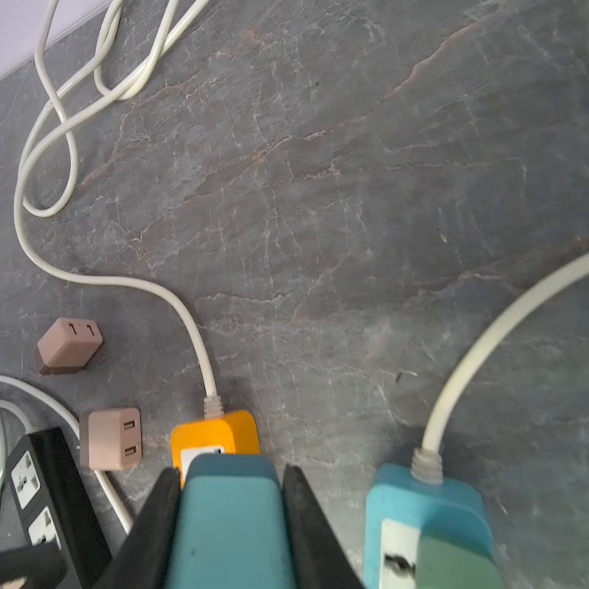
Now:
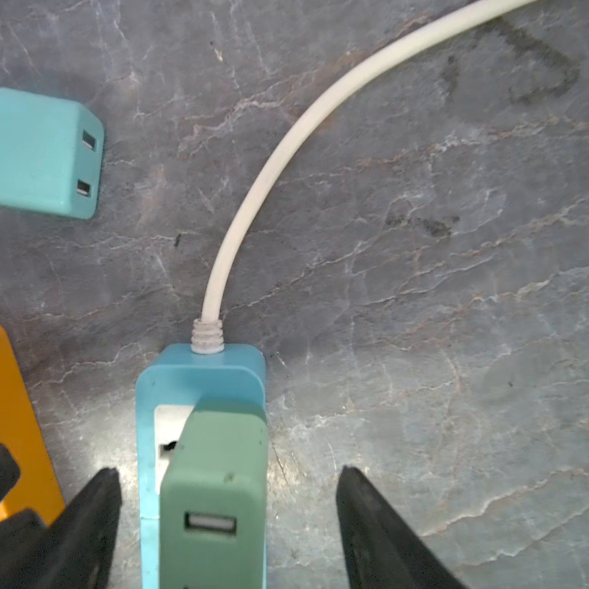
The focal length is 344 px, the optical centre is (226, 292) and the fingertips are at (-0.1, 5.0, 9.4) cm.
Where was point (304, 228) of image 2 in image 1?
[530, 386]
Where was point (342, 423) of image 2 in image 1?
out of view
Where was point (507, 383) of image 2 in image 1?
out of view
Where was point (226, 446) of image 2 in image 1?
[468, 583]
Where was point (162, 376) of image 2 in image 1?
[391, 496]
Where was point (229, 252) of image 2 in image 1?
[451, 398]
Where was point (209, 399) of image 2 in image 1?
[434, 528]
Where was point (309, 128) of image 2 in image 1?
[536, 302]
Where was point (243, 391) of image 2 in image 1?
[469, 529]
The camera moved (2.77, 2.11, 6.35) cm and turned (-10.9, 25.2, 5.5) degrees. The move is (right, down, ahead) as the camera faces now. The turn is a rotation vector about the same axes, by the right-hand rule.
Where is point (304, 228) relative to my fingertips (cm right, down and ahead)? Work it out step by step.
In image 1: (530, 386)
Lens distortion: small, but non-square pixels can throw off triangulation
Depth ≈ 14.7 cm
Right of the camera = (x - centre x) · depth / focal length = (304 - 226) · 14.7 / 344 = 3.3 cm
Down from the camera = (y - centre y) · depth / focal length = (228 - 292) · 14.7 / 344 = -2.7 cm
Offset = (right, down, depth) - fingertips = (3.3, -2.7, 14.7) - (-0.1, 5.0, 9.4) = (3.4, -7.7, 5.3) cm
Between the fingers? no
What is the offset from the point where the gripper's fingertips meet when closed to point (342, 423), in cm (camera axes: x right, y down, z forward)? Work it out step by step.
In image 1: out of view, so can't triangulate
Depth ≈ 15.1 cm
Right of the camera ≈ 5.1 cm
Down from the camera ≈ 5.4 cm
Offset = (right, down, depth) - fingertips = (5.1, 5.4, 15.1) - (-0.1, 5.0, 9.4) = (5.2, 0.4, 5.7) cm
Between the fingers? no
